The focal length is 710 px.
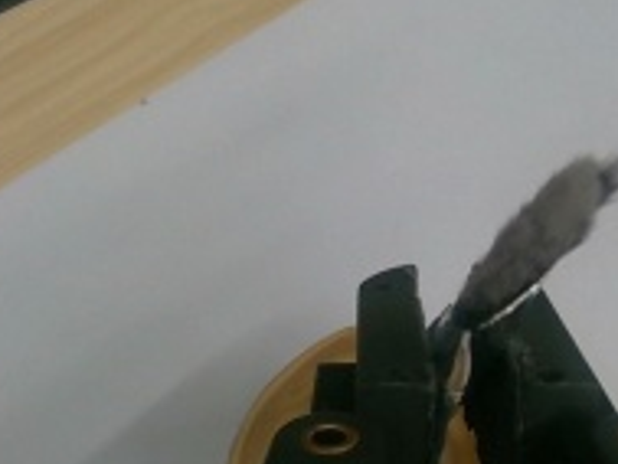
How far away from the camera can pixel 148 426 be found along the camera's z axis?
0.840ft

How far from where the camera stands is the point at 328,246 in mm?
298

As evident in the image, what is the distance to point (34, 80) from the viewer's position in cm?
35.3

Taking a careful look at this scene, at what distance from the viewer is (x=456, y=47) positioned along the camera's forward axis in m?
0.357

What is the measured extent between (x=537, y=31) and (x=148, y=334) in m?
0.249

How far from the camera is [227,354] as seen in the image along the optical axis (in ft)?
0.891

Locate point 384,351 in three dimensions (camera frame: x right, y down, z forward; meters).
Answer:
(0.010, 0.015, 0.088)

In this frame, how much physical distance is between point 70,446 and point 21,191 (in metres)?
0.107

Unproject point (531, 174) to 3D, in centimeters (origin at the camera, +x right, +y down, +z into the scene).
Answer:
(10.3, -2.6, 32.3)

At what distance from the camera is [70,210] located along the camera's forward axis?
11.65 inches

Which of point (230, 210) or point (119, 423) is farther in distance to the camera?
point (230, 210)

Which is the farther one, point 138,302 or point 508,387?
point 138,302

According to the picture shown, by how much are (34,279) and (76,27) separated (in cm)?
14.9

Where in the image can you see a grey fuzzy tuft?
(537, 233)

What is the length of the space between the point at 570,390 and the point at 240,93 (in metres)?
0.272

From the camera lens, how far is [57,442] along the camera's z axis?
0.251m

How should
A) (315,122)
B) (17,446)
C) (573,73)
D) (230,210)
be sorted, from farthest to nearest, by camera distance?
(573,73) → (315,122) → (230,210) → (17,446)

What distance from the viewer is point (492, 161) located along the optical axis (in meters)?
0.325
